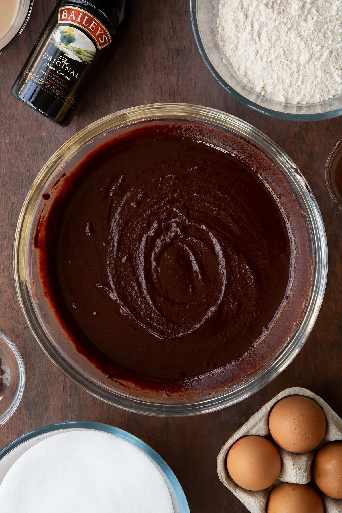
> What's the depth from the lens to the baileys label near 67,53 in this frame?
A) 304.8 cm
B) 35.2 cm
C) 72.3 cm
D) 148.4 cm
B)
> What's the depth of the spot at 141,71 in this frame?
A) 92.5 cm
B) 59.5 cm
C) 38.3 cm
C)
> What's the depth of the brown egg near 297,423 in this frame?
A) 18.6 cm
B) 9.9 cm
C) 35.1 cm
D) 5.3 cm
C)
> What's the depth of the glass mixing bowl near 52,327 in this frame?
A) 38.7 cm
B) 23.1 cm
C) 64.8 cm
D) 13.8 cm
A)
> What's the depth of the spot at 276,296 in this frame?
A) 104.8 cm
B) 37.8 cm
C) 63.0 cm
B)
